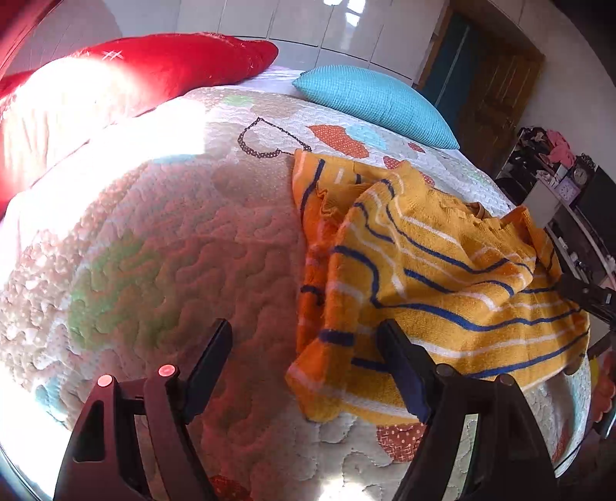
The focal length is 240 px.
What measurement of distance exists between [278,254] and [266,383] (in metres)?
0.090

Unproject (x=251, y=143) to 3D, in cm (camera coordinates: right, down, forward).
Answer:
(-7.1, -14.9, 28.0)

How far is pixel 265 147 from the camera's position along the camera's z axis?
28.2 centimetres

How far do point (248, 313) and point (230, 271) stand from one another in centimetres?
3.3

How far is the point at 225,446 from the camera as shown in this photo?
3.26 inches

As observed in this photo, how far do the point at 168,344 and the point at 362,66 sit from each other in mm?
2137

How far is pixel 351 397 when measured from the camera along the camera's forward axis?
9.6 centimetres

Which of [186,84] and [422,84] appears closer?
[186,84]

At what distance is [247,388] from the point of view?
0.352 feet

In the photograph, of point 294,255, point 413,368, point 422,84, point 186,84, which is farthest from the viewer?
point 422,84

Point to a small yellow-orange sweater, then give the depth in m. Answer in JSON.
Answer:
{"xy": [443, 270], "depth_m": 0.158}

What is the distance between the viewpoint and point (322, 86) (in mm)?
406

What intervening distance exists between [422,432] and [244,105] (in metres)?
0.498

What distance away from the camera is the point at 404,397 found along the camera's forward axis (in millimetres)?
75

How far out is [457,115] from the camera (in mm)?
2215

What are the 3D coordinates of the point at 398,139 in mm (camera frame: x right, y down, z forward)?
(199, -252, 432)

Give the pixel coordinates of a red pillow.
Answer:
(154, 73)

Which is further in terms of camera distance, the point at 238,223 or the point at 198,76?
the point at 198,76

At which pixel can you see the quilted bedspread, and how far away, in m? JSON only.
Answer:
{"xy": [173, 251], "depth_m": 0.149}

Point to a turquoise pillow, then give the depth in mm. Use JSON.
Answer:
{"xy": [377, 104], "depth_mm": 432}

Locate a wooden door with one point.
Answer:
(497, 96)

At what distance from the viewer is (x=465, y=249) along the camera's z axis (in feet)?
0.610
